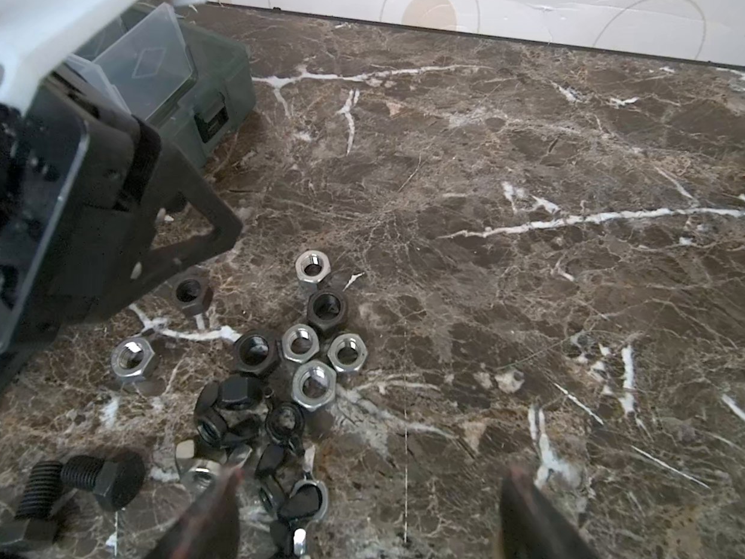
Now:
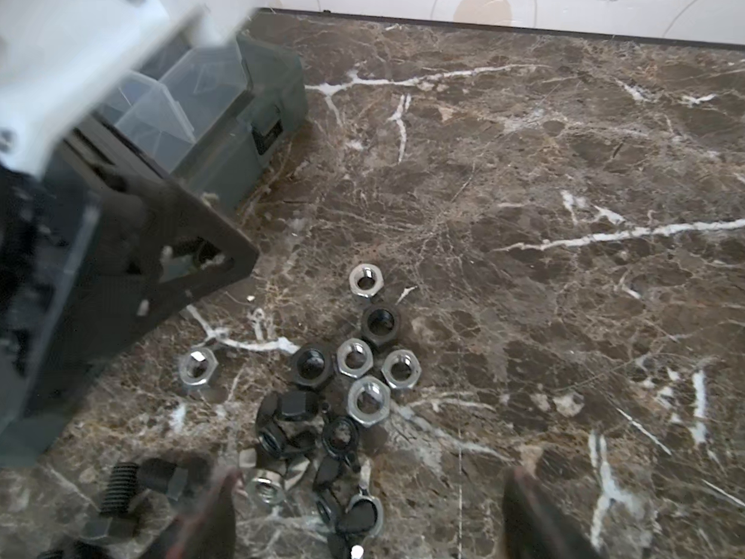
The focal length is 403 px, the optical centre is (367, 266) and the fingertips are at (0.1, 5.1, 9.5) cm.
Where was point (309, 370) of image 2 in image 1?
[253, 358]
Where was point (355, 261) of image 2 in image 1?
[302, 249]
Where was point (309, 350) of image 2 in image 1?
[252, 336]
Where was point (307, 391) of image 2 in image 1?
[250, 377]
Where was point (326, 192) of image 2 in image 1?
[273, 181]
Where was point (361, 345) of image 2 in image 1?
[307, 330]
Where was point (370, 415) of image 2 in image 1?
[315, 399]
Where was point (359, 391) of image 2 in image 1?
[304, 376]
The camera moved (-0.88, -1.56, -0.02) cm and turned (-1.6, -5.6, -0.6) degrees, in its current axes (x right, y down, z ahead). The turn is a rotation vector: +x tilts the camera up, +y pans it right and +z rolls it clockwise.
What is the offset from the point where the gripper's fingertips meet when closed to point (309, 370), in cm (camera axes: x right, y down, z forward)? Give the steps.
In image 1: (253, 358)
Lens distortion: small
Without the rotation = (253, 358) rotated by (1.6, 5.6, 0.6) degrees = (294, 343)
Disparity in y = 343 - 370 = -27 px
Pixels from centre = 343 - 266 = 77 px
Depth = (focal length · move down - pixels from centre · move ahead) / disparity = (403 · (-1.56) - 77 · (-0.02)) / (-27) = (-628.68 - (-1.54)) / (-27) = -627.14 / (-27) = 23.2 cm
Right of the camera ≈ -3.3 cm
Down from the camera ≈ 5.6 cm
Offset = (right, down, depth) - fingertips = (-3.3, 5.6, 23.2) - (0.1, 5.1, 9.5) = (-3.4, 0.5, 13.7) cm
Between the fingers? no
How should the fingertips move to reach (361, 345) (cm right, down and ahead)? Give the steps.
In image 1: (307, 330)
Lens distortion: small
Without the rotation = (307, 330) rotated by (1.6, 5.6, 0.6) degrees = (346, 318)
Disparity in y = 318 - 345 = -27 px
Pixels from centre = 318 - 266 = 52 px
Depth = (focal length · move down - pixels from centre · move ahead) / disparity = (403 · (-1.56) - 52 · (-0.02)) / (-27) = (-628.68 - (-1.04)) / (-27) = -627.64 / (-27) = 23.2 cm
Right of the camera ≈ -0.3 cm
Down from the camera ≈ 4.2 cm
Offset = (right, down, depth) - fingertips = (-0.3, 4.2, 23.2) - (0.1, 5.1, 9.5) = (-0.4, -0.9, 13.7) cm
Between the fingers? no
